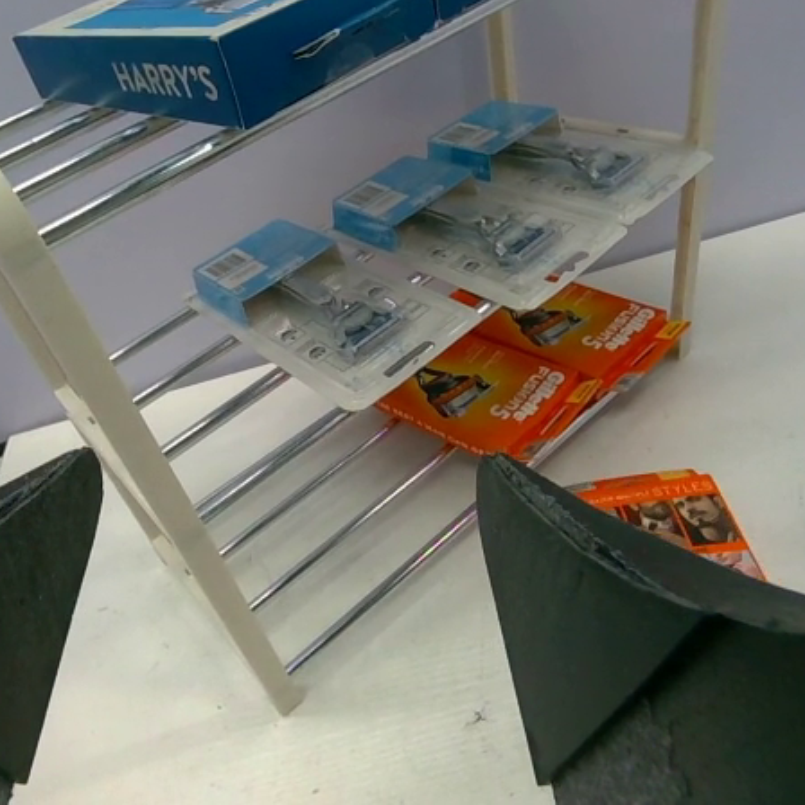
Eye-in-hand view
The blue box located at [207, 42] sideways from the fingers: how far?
35 mm left.
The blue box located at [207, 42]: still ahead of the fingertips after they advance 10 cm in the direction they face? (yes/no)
Yes.
